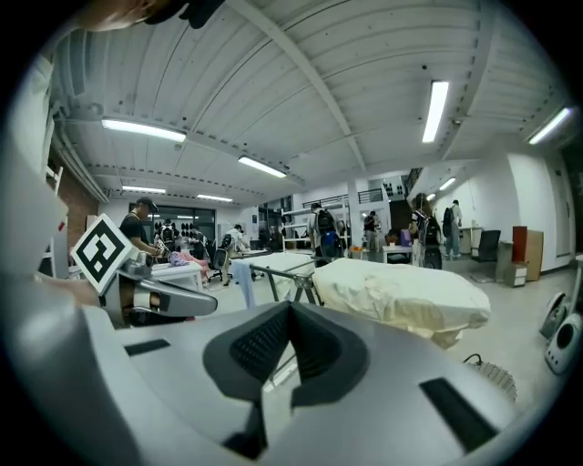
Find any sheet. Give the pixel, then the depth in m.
(402,291), 0.3 m
